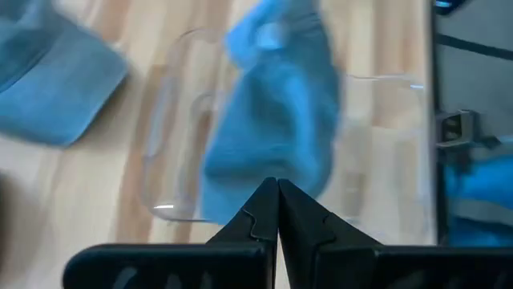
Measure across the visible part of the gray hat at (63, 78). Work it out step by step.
True size ≈ 14.6 cm
Endpoints: (63, 16), (63, 144)
Apparent size = 144 - 16 = 128 px
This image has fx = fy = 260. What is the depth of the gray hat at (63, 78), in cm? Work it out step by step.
Distance from the camera = focal length × true size / apparent size = 260 × 14.6 / 128 = 29.7 cm
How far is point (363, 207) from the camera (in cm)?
34.1
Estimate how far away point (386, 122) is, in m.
0.37
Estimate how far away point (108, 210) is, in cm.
29.1
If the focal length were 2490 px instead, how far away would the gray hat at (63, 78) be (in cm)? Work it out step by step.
Distance from the camera = focal length × true size / apparent size = 2490 × 14.6 / 128 = 284.0 cm
